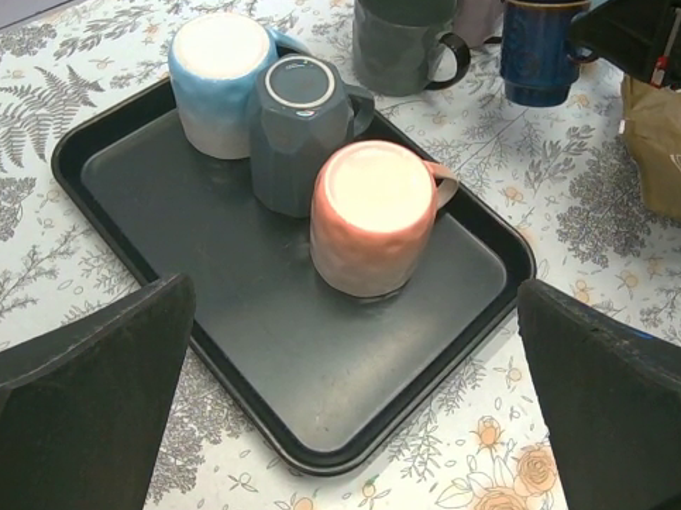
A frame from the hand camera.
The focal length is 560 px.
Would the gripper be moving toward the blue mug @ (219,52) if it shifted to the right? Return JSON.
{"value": false}
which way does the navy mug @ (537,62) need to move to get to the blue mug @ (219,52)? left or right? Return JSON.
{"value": "left"}
